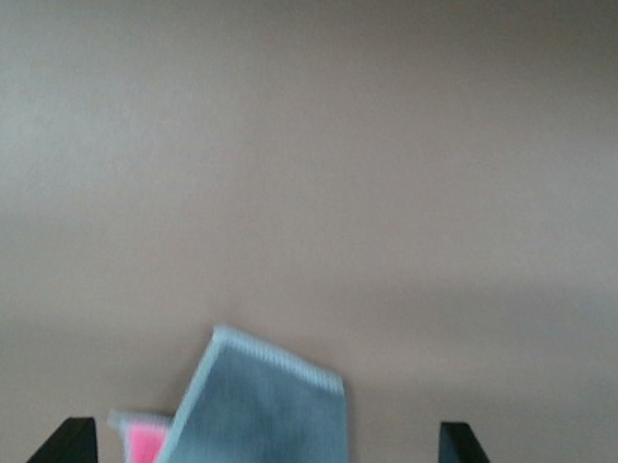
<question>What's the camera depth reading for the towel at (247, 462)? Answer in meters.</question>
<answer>0.33 m</answer>
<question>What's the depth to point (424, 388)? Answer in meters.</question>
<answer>0.33 m</answer>
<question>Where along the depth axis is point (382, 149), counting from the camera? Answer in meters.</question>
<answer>0.33 m</answer>
